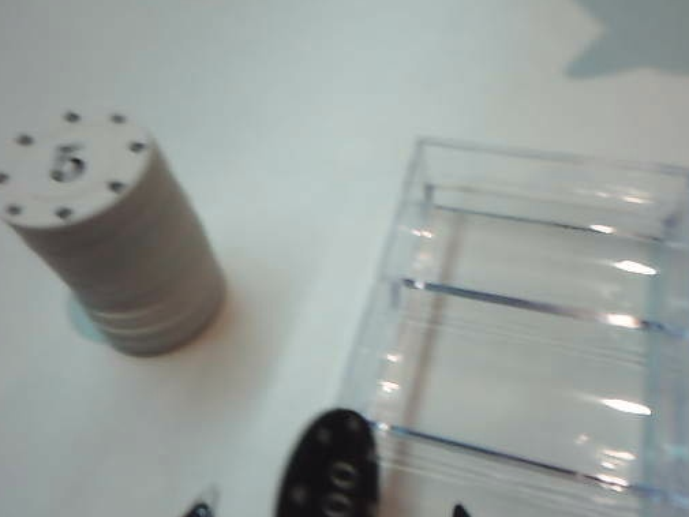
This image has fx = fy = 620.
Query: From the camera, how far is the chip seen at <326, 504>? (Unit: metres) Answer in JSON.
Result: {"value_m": 0.118}
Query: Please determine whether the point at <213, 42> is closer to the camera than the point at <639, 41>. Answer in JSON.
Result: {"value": false}
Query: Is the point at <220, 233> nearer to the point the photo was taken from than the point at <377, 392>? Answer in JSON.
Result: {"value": false}
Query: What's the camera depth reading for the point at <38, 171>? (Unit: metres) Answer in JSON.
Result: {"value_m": 0.148}
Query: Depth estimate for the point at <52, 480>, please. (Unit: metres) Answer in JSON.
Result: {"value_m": 0.162}
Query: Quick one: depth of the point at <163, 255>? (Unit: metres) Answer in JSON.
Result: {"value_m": 0.156}
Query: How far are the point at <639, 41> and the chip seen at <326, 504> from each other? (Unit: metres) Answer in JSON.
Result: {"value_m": 0.199}
